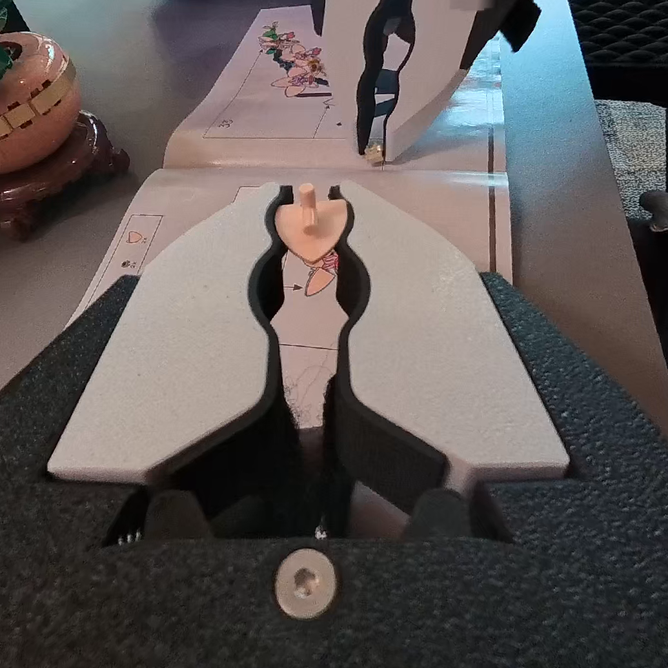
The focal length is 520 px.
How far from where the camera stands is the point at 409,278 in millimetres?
95

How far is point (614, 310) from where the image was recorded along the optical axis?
0.609 ft

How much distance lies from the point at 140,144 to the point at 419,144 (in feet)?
0.528

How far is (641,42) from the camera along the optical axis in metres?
0.325

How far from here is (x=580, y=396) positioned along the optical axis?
0.077 m

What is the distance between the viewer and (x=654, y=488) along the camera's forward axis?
0.225 ft

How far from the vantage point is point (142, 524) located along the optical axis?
67 mm

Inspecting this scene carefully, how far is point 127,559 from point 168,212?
8.20 inches

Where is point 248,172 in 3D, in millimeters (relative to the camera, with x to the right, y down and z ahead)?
(-45, -84, 251)

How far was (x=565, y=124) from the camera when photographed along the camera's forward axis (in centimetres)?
23.9

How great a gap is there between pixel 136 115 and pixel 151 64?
0.066 metres

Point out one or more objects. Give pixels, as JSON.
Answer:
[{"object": "booklet", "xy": [445, 133]}]

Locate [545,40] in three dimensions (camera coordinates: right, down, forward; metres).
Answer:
(0.122, -0.173, 0.280)

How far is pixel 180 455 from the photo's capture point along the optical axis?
6.9cm
